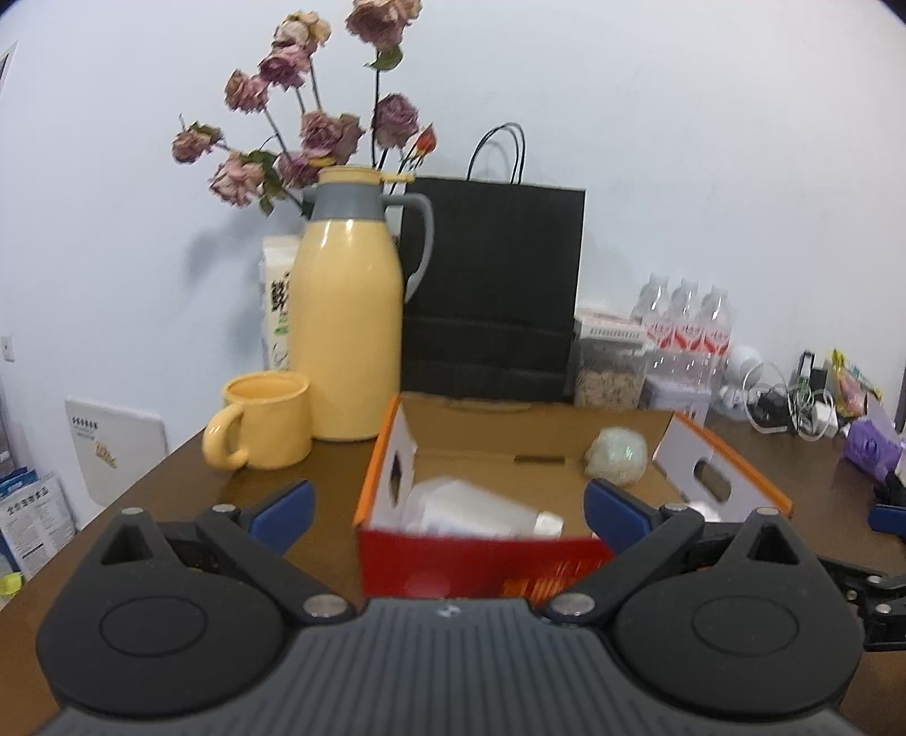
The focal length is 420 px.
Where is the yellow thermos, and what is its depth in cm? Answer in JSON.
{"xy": [344, 333], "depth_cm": 44.6}
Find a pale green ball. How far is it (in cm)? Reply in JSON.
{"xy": [616, 457], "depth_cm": 39.1}
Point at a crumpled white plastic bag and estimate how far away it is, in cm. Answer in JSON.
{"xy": [453, 504], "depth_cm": 29.2}
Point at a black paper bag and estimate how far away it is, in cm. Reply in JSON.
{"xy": [493, 294], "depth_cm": 57.4}
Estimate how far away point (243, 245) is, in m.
0.681
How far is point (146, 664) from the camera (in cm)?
3.6
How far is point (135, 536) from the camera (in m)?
0.072
